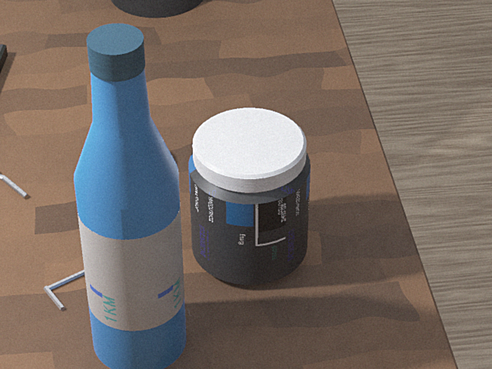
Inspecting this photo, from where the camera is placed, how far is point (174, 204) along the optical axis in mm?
719

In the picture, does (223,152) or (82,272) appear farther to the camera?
(82,272)

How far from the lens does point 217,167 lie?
2.585 ft

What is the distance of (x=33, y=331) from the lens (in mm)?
814

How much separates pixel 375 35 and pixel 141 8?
1213 mm

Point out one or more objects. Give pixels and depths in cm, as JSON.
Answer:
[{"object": "jar", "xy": [249, 196], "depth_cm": 79.2}]

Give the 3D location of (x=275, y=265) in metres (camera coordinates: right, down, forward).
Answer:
(0.020, 0.054, 0.832)

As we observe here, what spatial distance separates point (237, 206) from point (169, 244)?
0.078 m

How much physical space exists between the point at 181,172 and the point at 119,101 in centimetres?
27.3

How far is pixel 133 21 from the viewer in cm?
109.5

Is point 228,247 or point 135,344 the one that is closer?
point 135,344

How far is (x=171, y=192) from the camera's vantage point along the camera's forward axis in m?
0.710

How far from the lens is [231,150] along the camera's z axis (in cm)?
80.1

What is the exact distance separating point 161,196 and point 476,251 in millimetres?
1189

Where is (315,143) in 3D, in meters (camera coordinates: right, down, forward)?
(0.054, -0.032, 0.964)

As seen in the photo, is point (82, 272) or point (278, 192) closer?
point (278, 192)

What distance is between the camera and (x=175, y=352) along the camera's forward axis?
0.790m

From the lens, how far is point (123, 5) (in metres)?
1.104
